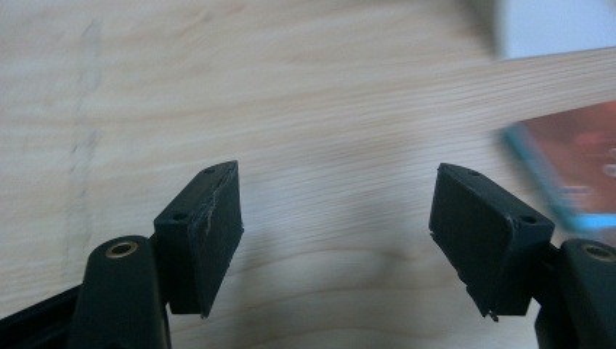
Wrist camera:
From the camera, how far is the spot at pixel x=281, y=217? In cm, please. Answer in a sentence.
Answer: From where the picture was taken, the spot at pixel x=281, y=217 is about 12.3 cm away.
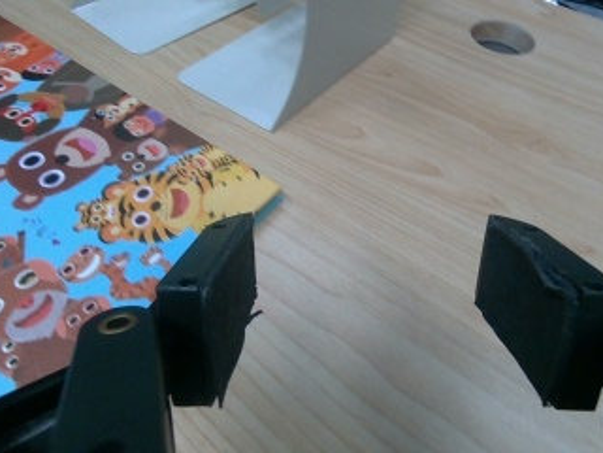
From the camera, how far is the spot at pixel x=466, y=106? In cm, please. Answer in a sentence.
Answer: From where the picture was taken, the spot at pixel x=466, y=106 is about 25.5 cm away.
